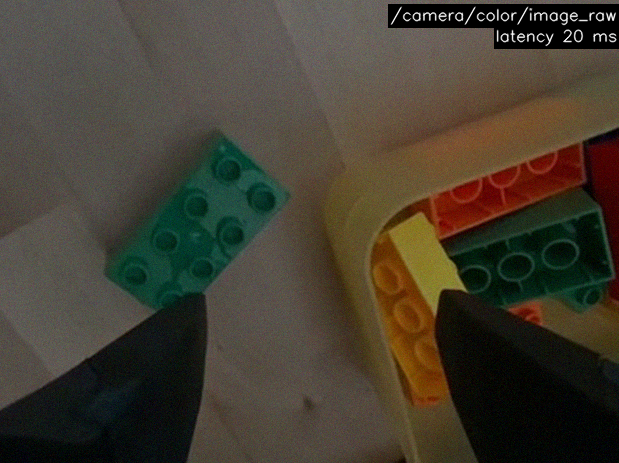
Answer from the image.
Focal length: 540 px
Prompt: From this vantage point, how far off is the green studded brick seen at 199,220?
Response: 18.4 cm or so.

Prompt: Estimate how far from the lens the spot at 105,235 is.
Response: 19.8 cm or so.

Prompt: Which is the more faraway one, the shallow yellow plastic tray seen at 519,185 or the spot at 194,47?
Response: I think the shallow yellow plastic tray seen at 519,185.

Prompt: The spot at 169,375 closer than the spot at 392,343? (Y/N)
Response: Y

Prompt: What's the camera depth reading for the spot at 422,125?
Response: Roughly 22.0 cm.

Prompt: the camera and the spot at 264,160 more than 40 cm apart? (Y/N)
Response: N

